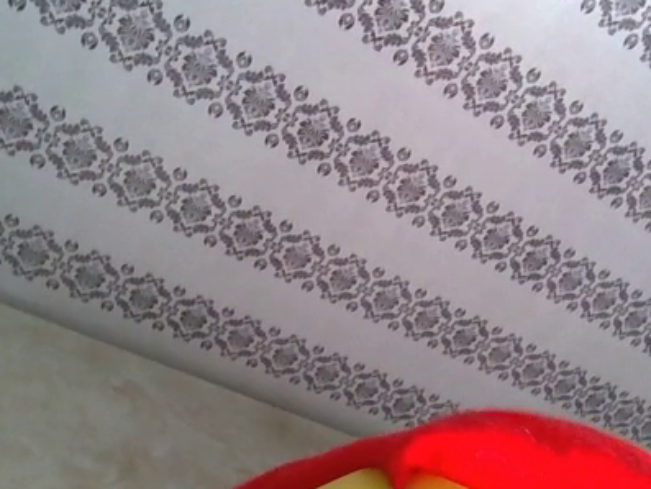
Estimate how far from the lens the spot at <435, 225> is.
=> roughly 70.2 centimetres
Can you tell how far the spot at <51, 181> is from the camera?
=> roughly 65.9 centimetres
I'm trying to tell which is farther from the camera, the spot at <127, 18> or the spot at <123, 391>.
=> the spot at <123, 391>
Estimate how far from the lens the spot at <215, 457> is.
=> roughly 71.4 centimetres
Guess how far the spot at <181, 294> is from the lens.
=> roughly 73.8 centimetres
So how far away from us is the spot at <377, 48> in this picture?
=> roughly 59.7 centimetres
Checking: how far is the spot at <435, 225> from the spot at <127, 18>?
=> roughly 35.9 centimetres
